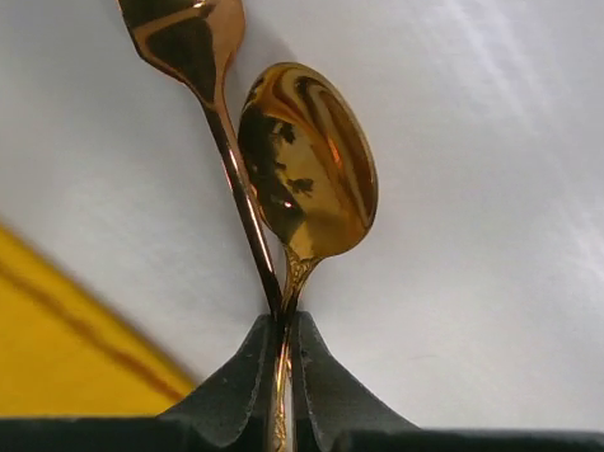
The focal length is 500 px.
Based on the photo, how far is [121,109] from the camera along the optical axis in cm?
11.5

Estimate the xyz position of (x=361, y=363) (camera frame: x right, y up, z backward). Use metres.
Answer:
(0.019, -0.045, -0.160)

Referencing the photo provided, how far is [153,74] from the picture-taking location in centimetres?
11.2

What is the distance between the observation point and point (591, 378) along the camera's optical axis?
0.17 m

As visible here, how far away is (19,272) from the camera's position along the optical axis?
134 mm

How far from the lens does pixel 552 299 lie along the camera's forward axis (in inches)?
5.96

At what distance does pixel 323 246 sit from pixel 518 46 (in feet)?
0.21

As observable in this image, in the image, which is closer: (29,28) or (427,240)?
(29,28)

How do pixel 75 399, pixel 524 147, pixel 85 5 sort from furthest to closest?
pixel 75 399
pixel 524 147
pixel 85 5

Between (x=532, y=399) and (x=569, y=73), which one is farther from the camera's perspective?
(x=532, y=399)

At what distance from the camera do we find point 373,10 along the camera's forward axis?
108 mm

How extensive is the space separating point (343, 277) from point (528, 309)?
6.0 centimetres

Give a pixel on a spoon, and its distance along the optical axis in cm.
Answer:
(308, 161), 11.5 cm

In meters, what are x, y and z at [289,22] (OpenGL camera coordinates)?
(-0.003, 0.043, -0.108)

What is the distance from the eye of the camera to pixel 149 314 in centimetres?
14.5

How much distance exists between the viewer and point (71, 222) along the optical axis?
0.13m

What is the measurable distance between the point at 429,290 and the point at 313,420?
0.08m

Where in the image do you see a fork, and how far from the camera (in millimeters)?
[177,9], 102 millimeters

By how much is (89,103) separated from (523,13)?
0.10m
